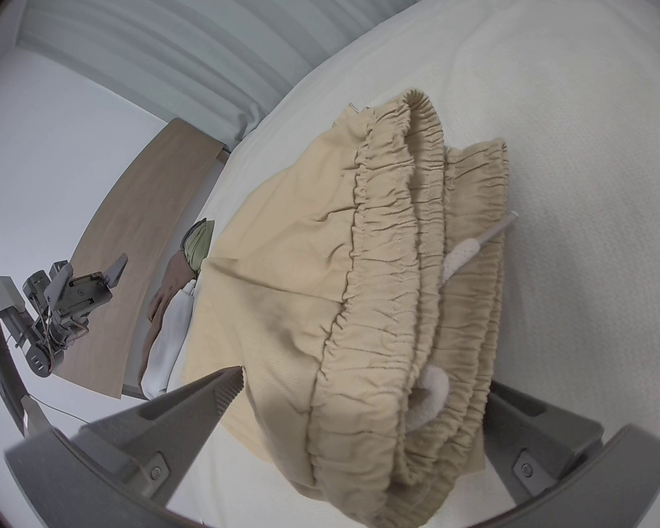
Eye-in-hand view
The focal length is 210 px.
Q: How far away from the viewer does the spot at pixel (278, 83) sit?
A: About 890 mm
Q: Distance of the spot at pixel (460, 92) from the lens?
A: About 105 mm
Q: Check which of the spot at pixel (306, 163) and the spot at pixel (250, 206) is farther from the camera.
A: The spot at pixel (250, 206)
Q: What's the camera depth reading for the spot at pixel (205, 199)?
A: About 1079 mm
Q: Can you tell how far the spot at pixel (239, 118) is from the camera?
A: About 1050 mm
